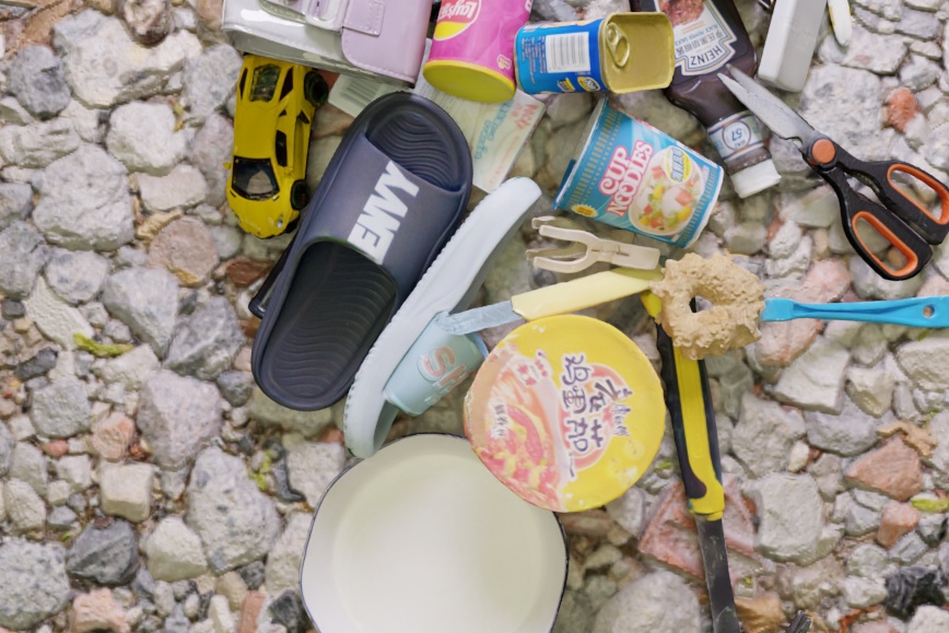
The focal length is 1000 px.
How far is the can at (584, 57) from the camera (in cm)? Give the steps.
Edge pixels: (514, 66), (674, 46)
Actual size parallel to the image plane: about 12.1 cm
Size in the image = sqrt((674 - 514)^2 + (66 - 46)^2) = 161 px
Distance = focal length * actual size / size in the image = 1000 * 12.1 / 161 = 75.2 cm
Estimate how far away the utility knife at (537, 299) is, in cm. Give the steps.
Edge pixels: (442, 329), (660, 273)
Actual size parallel to the image plane: about 16.8 cm
Size in the image = sqrt((660 - 442)^2 + (329 - 273)^2) = 225 px
Distance = focal length * actual size / size in the image = 1000 * 16.8 / 225 = 74.7 cm
